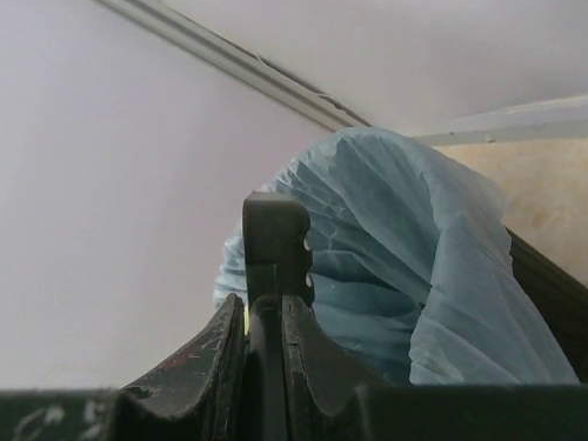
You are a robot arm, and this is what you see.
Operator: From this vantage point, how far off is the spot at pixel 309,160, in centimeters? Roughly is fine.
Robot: 34 centimeters
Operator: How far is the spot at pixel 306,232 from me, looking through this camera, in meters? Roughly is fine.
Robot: 0.19 meters
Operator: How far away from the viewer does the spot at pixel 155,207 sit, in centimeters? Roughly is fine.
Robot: 60 centimeters
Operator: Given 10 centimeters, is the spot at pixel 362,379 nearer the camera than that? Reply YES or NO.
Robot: YES
